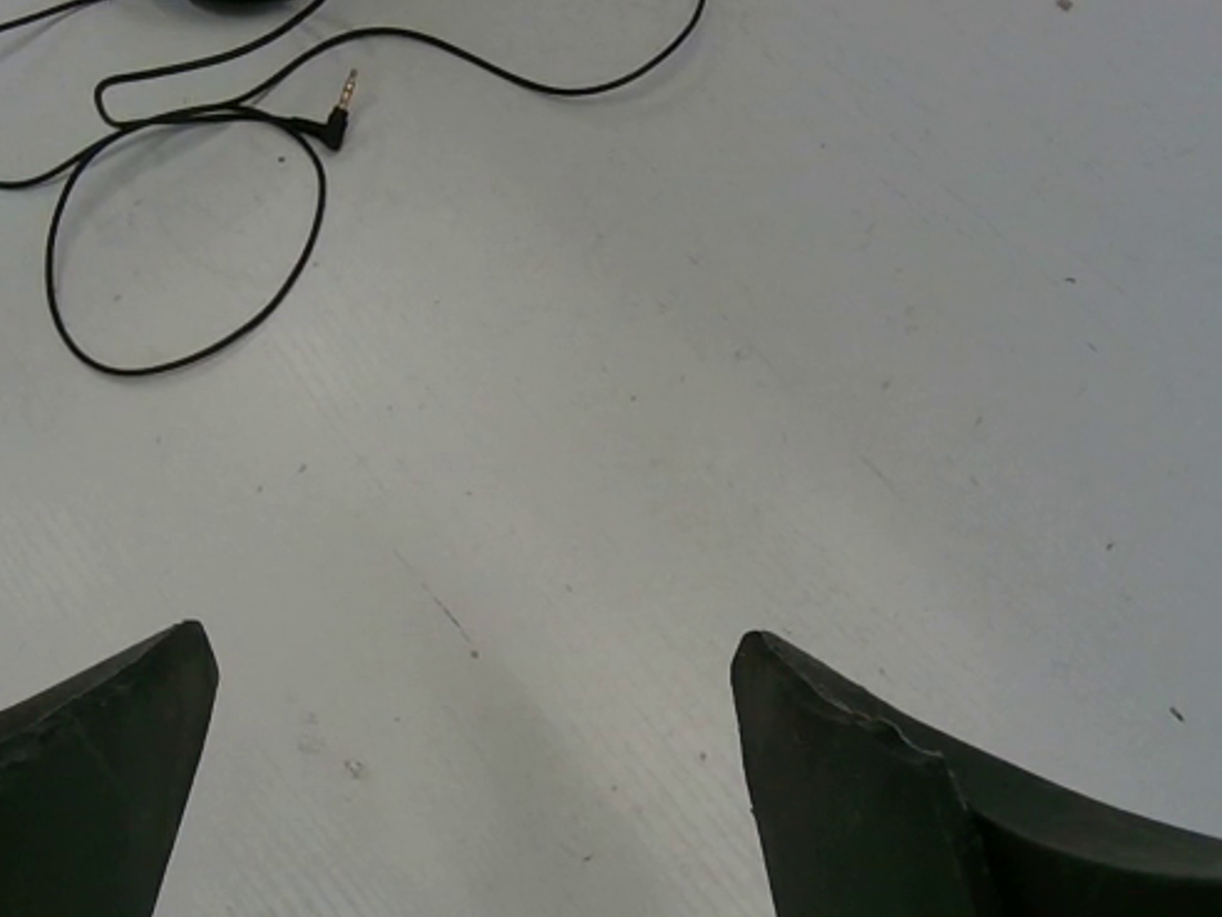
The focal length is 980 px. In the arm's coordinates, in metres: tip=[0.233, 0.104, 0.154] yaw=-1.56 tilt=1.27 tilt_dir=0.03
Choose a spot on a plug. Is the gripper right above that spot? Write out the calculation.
Plug: pixel (341, 105)
Spot straight below the gripper: (511, 787)
Error right in the image ~ -0.064 m
Error up in the image ~ 0.247 m
Image right, in the arm's axes = (cos(yaw), sin(yaw)) = (cos(-1.56), sin(-1.56)) = (0.011, -1.000)
Image up, in the arm's axes = (-sin(yaw), cos(yaw)) = (1.000, 0.011)
Move = error right * image right + error up * image up = -0.064 * (0.011, -1.000) + 0.247 * (1.000, 0.011) = (0.246, 0.067) m
Target = tip + move = (0.233, 0.104) + (0.246, 0.067) = (0.479, 0.171) m
Distance to move = sqrt(0.246**2 + 0.067**2) = 0.255 m
Lined up (within 0.02 m)? 0.255 >= 0.02, so no
